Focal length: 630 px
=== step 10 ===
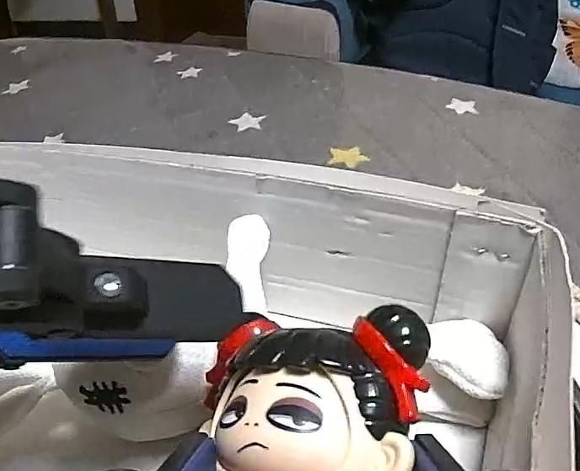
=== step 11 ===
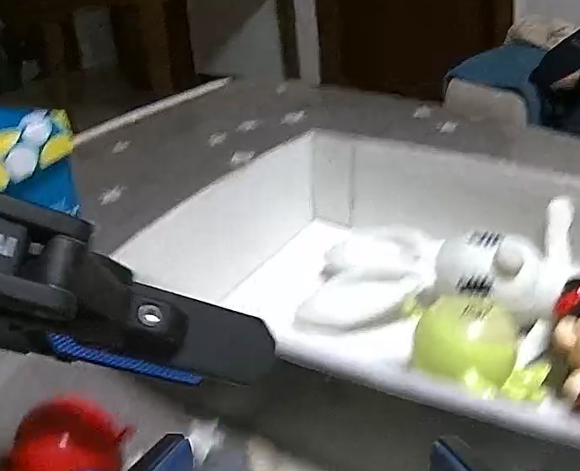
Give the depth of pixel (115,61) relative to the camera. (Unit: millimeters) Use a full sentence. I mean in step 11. The z-distance from the camera to pixel (115,61) is 3938 mm.
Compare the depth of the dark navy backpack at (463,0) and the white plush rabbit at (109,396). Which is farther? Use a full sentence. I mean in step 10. Checking the dark navy backpack at (463,0) against the white plush rabbit at (109,396), the farther from the camera turns out to be the dark navy backpack.
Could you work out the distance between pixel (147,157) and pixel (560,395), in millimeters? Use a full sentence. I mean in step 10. The estimated distance from pixel (560,395) to pixel (147,157) is 173 mm.
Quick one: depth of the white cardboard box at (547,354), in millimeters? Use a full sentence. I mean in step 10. The distance from the camera to the white cardboard box at (547,354) comes out to 158 mm.
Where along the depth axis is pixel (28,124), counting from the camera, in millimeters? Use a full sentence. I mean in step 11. The picture puts pixel (28,124) at a depth of 450 mm.
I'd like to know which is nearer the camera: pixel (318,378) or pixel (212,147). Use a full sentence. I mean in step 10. When pixel (318,378) and pixel (212,147) are compared by distance to the camera, the closer is pixel (318,378).
